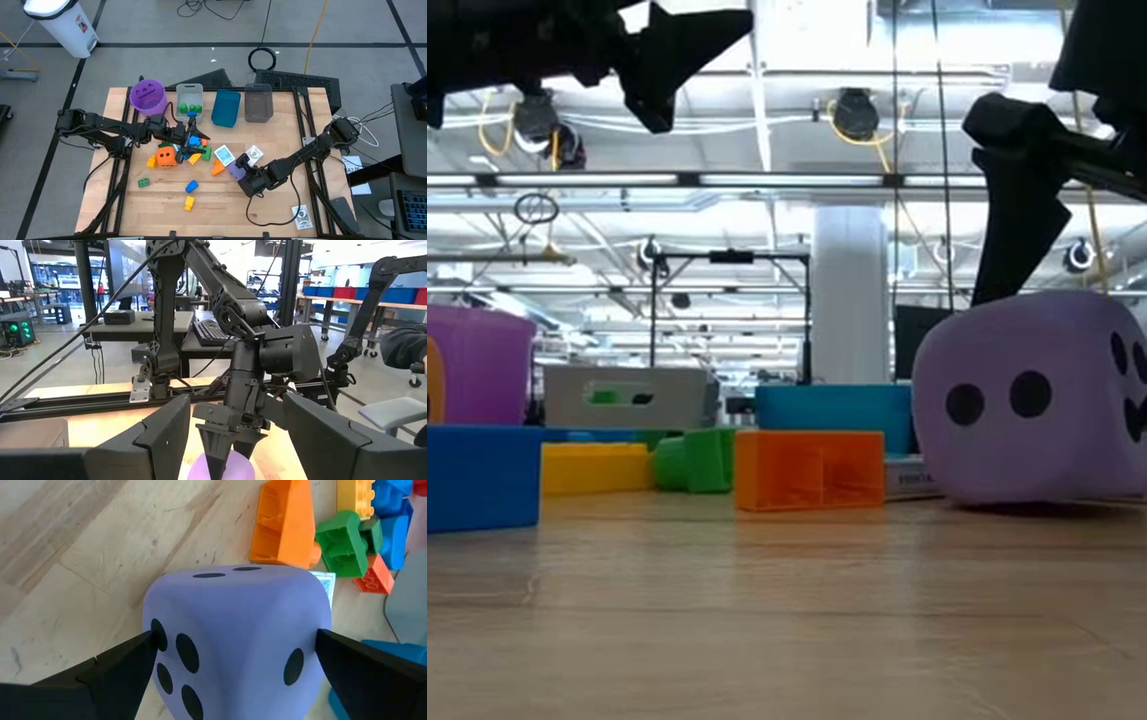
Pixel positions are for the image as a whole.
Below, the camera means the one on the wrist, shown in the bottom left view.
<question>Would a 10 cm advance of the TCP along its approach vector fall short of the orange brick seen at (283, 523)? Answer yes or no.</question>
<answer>No.</answer>
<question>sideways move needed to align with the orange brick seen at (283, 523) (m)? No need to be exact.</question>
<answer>0.04 m right.</answer>
